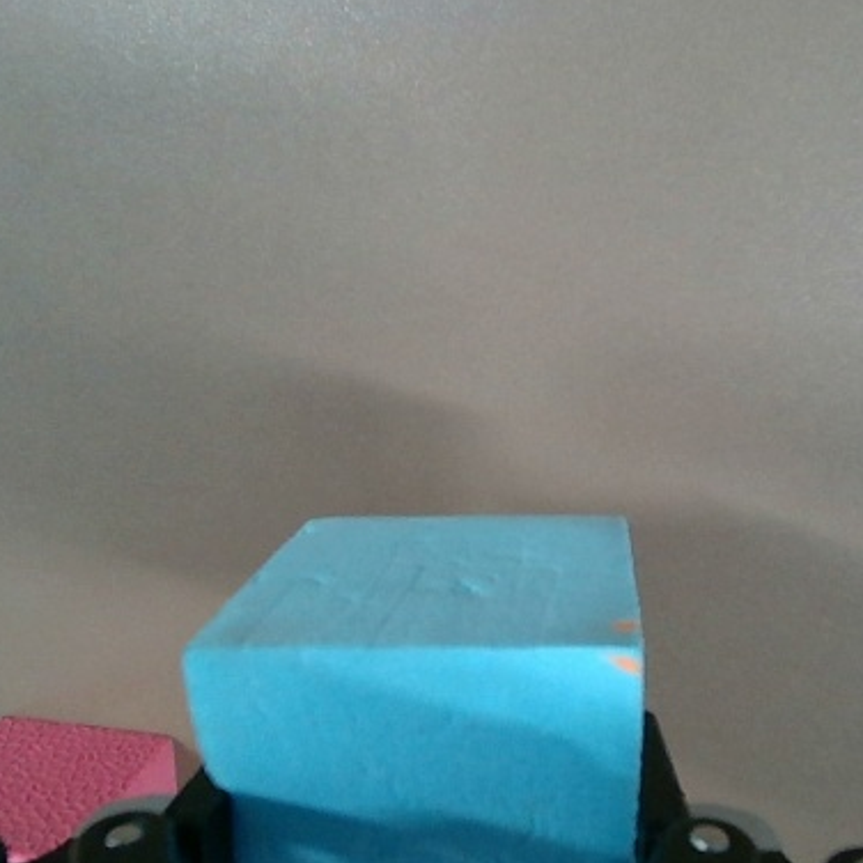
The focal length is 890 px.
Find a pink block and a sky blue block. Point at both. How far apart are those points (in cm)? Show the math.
Pink block: pixel (30, 776), depth ≈ 26.3 cm
Sky blue block: pixel (414, 694), depth ≈ 11.5 cm
Difference in the image plane ≈ 14.6 cm
Depth difference = 26.3 − 11.5 = 14.8 cm
Total distance = √(difference in the image plane² + depth difference²) = √(14.6² + 14.8²) = 20.8 cm
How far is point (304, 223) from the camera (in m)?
0.237
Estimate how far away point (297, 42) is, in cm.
22.5
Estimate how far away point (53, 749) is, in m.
0.275
